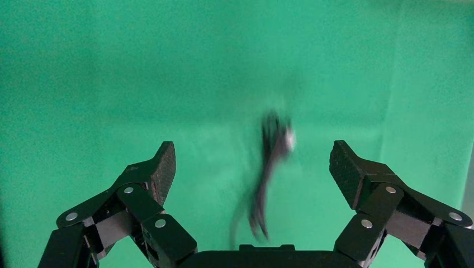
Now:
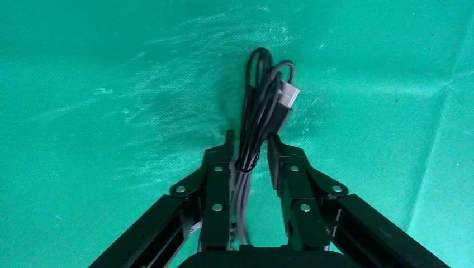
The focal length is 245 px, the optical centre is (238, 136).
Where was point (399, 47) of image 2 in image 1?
[348, 106]
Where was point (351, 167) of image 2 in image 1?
[328, 180]
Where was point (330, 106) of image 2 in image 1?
[310, 143]
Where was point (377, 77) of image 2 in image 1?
[337, 124]
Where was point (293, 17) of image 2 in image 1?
[284, 95]
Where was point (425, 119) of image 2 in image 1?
[372, 147]
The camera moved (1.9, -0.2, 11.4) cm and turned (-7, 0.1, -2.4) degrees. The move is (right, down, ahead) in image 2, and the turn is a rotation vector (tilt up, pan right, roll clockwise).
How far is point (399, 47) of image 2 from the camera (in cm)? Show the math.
In image 1: (348, 106)
Lens distortion: small
Without the rotation = (348, 106) rotated by (7, -0.1, 2.4) degrees = (352, 80)
Disparity in x = 352 - 399 = -47 px
Pixels from centre = 352 - 238 = 114 px
Depth = (focal length × move right - pixels from centre × move ahead) / disparity = (245 × 1.9 - 114 × 11.4) / (-47) = (465.5 - 1299.6) / (-47) = -834.1 / (-47) = 17.7 cm
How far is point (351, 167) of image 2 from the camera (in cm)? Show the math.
In image 1: (328, 180)
Lens distortion: small
Without the rotation = (328, 180) rotated by (7, -0.1, 2.4) degrees = (325, 153)
Disparity in x = 325 - 351 = -26 px
Pixels from centre = 325 - 238 = 87 px
Depth = (focal length × move right - pixels from centre × move ahead) / disparity = (245 × 1.9 - 87 × 11.4) / (-26) = (465.5 - 991.8) / (-26) = -526.3 / (-26) = 20.2 cm
